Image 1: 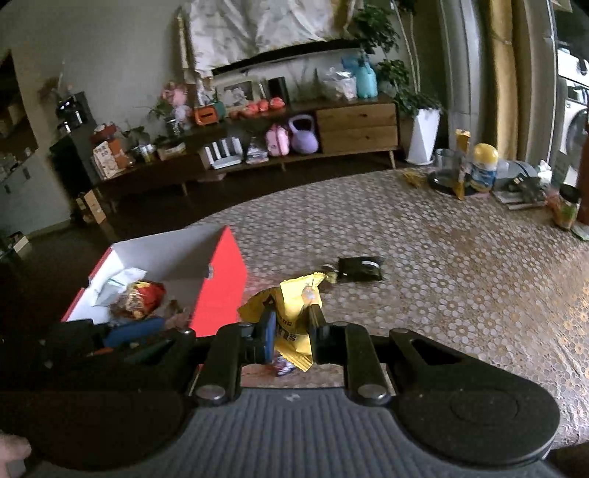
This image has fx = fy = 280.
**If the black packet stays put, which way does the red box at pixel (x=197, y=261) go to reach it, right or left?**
right

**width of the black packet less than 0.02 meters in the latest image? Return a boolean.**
false

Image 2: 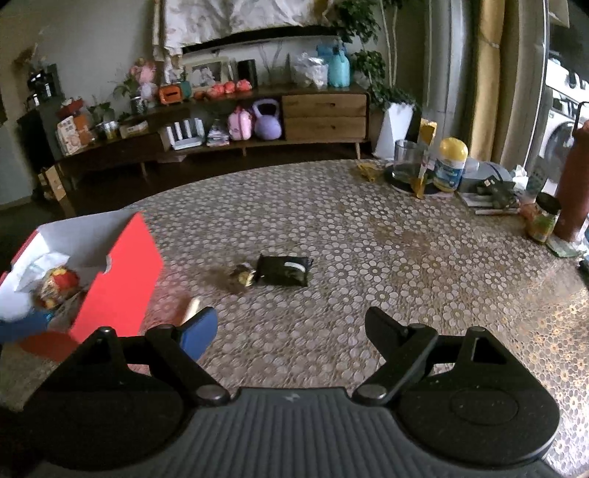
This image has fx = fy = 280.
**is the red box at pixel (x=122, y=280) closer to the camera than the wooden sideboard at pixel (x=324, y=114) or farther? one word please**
closer

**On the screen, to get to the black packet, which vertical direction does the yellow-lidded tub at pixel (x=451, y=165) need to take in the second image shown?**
down

